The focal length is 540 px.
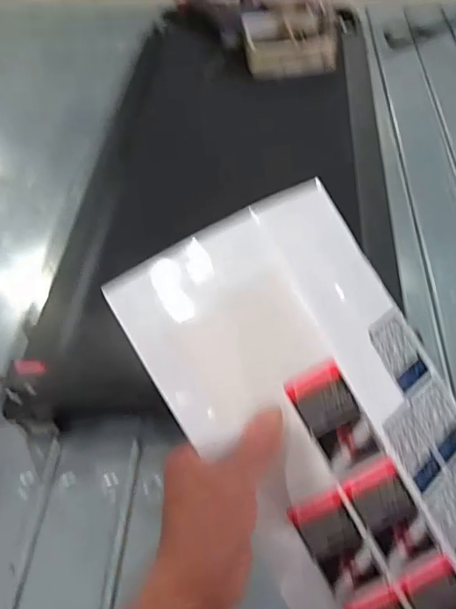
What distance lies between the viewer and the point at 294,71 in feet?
3.45

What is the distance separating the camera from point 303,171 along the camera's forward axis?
113.7cm

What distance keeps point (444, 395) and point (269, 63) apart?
0.88 m

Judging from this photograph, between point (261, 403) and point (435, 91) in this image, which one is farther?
point (435, 91)

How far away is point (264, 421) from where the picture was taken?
1.043 feet

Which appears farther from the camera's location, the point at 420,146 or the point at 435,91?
the point at 435,91

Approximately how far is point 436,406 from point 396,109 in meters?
0.92

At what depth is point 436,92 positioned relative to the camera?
44.49 inches

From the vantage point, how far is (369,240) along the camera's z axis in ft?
2.55

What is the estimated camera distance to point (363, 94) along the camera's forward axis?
3.224 ft

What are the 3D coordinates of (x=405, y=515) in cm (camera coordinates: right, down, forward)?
(10.6, 12.4, 32.2)

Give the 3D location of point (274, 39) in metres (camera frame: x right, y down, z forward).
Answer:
(0.097, -0.556, 1.078)

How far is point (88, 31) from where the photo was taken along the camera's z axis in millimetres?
1472

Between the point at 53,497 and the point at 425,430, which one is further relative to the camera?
the point at 53,497

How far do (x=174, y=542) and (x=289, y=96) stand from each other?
0.99 metres

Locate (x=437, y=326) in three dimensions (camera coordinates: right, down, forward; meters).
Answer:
(0.300, 0.032, 0.752)

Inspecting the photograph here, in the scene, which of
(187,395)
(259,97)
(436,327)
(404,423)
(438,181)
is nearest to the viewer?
(187,395)

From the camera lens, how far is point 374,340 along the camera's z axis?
14.03 inches

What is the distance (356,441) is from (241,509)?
76mm

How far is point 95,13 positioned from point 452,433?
151.9 cm

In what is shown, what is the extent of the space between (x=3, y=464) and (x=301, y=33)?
0.95 meters

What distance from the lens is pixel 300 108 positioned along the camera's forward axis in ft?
3.60

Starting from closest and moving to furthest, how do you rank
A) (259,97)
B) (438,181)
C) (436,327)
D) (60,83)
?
(436,327), (438,181), (259,97), (60,83)
